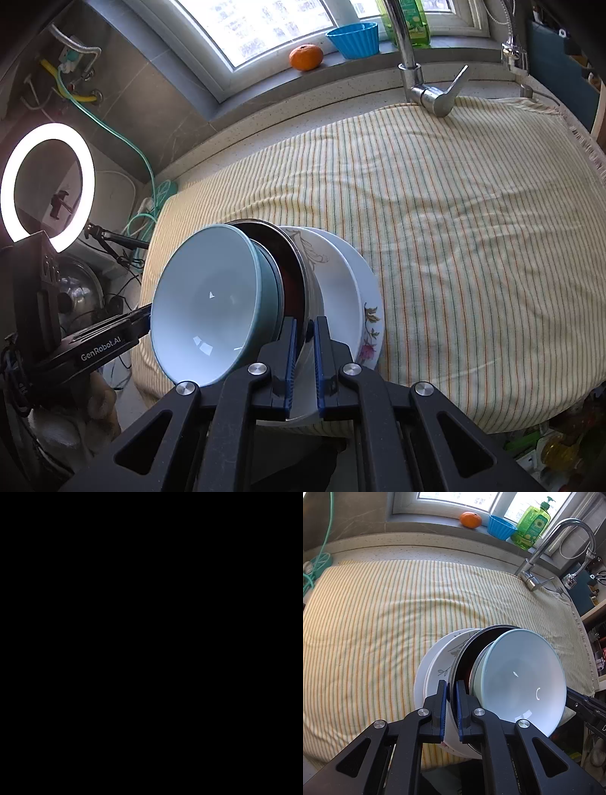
depth at the point at <257, 144> (mm): 474
the point at <433, 279> vs the point at <279, 76> farther: point at <279, 76>
the point at <312, 159> camera depth (mm): 318
the point at <320, 423> or the point at <237, 420> in front: point at <237, 420>
